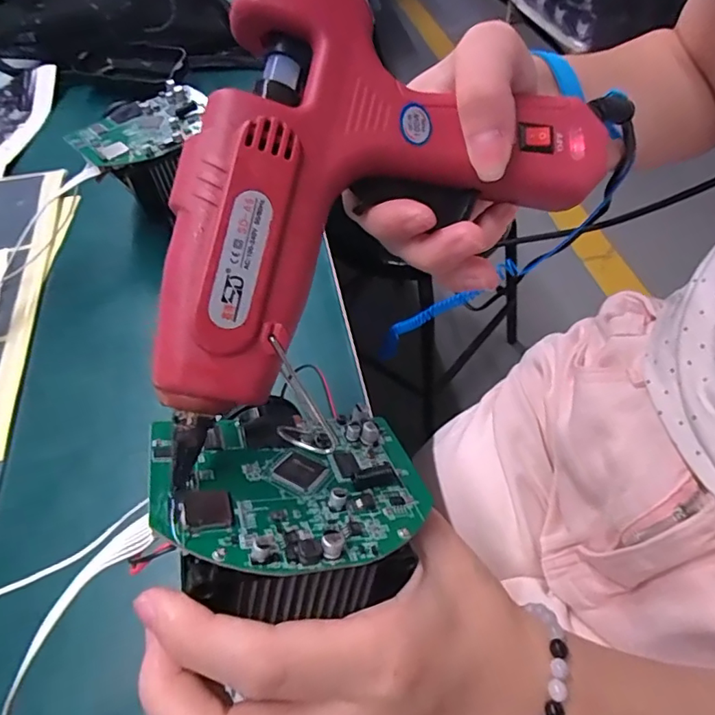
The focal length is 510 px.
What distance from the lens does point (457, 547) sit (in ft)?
0.627

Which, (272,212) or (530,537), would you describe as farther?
(530,537)

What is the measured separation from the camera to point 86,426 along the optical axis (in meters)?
0.276

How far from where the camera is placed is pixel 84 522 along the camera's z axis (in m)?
0.251

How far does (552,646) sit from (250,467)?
11.8 cm

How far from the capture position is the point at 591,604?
1.049ft

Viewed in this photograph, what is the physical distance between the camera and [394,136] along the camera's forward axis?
164 mm

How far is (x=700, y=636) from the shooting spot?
26.7 cm

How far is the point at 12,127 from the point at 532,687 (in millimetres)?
576

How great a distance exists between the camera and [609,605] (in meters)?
0.312

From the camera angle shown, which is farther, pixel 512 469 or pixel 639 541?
pixel 512 469

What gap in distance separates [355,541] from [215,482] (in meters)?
0.049

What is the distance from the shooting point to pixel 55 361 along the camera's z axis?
0.302 m

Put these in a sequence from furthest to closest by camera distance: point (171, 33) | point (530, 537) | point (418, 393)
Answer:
1. point (418, 393)
2. point (171, 33)
3. point (530, 537)

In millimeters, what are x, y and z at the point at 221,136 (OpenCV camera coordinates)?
(-40, -66, 146)

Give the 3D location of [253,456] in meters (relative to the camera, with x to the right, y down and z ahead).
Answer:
(-0.037, 0.034, 0.185)

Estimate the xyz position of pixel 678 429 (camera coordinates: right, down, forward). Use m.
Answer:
(0.178, 0.039, 0.285)

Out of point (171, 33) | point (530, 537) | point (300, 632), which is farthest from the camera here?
point (171, 33)

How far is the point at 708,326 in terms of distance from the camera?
28.5 centimetres

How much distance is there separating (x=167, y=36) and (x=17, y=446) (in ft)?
1.419

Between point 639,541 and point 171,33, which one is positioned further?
point 171,33

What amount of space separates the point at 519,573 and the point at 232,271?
12.36 inches

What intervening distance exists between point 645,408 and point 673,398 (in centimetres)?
1.7
